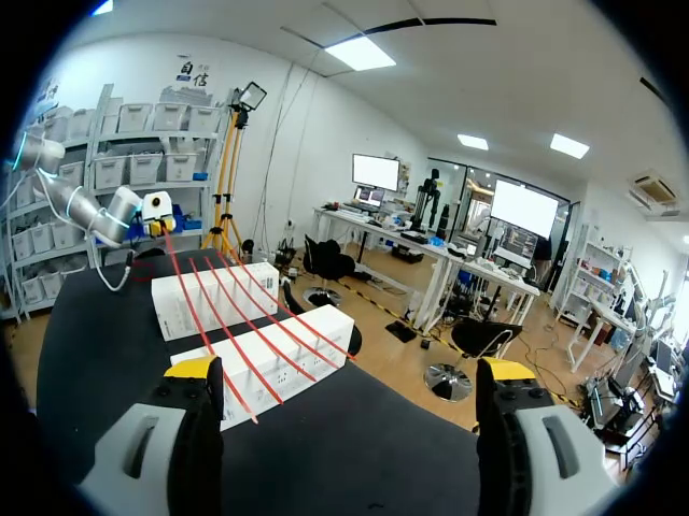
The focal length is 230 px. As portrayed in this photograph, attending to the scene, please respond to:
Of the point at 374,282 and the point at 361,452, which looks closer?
the point at 361,452

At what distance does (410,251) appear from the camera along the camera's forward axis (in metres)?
3.919

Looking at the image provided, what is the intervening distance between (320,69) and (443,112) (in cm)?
197.3

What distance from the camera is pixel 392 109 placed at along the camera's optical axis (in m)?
3.278

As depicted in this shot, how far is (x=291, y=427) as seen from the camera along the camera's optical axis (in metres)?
0.254

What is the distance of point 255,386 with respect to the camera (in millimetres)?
238

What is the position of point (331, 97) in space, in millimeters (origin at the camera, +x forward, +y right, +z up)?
(2632, -279, 2401)

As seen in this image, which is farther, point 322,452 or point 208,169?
point 208,169

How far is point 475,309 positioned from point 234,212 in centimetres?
302.7

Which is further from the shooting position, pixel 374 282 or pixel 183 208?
pixel 374 282

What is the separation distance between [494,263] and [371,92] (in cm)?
302.1

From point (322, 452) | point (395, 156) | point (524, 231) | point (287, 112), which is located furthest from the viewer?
point (395, 156)

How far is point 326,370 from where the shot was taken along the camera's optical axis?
0.356 metres

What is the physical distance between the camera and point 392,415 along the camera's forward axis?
0.994ft

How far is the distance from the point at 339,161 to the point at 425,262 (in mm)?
2346

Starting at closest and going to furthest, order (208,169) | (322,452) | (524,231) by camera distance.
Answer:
(322,452), (524,231), (208,169)

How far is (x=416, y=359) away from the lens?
5.096ft

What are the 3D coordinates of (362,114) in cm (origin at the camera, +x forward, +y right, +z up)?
(321.0, 19.9, 249.4)

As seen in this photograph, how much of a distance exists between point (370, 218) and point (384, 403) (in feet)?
6.903

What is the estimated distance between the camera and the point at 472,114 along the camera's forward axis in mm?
2456

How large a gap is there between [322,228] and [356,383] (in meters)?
2.651

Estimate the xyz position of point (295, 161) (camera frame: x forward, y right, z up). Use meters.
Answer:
(2.707, -0.719, 1.332)

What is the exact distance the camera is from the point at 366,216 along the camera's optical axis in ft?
7.934
